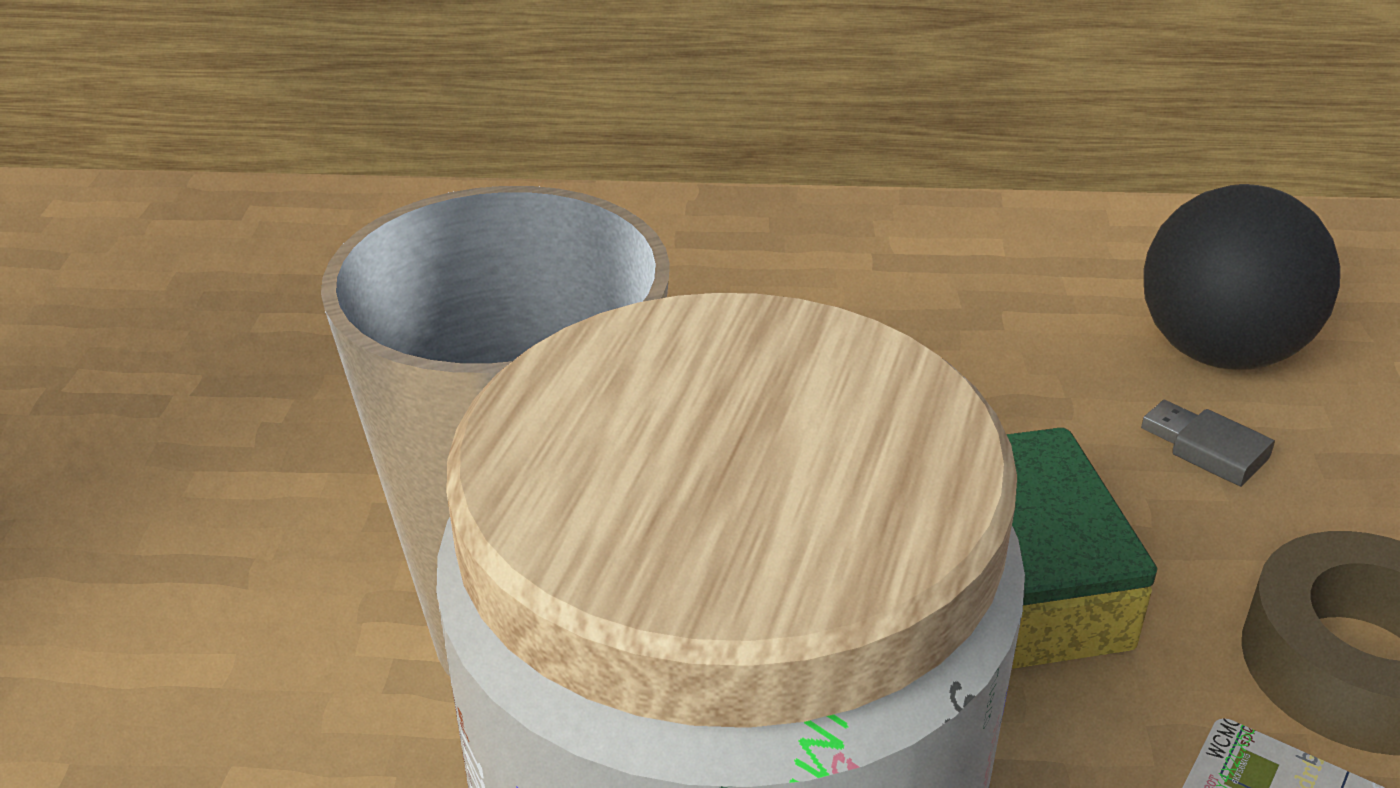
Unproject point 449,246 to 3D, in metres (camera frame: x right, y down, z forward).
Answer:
(-0.057, -0.034, 0.327)

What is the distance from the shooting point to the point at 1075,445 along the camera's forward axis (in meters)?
0.375

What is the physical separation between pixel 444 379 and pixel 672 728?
0.114m

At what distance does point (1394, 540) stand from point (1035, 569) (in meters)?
0.098

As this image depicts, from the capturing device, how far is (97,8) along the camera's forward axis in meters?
0.730

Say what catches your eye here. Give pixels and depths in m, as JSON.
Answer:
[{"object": "ball", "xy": [1241, 277], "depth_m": 0.414}, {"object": "jar", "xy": [730, 556], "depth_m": 0.178}]

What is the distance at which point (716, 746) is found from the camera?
6.89 inches

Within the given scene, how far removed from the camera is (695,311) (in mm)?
221

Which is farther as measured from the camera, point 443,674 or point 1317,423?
point 1317,423

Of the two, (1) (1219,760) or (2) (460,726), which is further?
(1) (1219,760)

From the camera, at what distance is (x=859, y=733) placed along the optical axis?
177 millimetres

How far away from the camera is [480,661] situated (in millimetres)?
188

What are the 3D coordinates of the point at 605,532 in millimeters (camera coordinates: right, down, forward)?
(-12, 18, 181)

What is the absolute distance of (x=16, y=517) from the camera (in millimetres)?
397

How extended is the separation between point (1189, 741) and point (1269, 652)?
3.0 centimetres

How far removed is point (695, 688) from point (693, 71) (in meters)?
0.600

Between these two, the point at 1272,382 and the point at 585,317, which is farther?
the point at 1272,382

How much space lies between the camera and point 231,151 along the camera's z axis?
30.57 inches
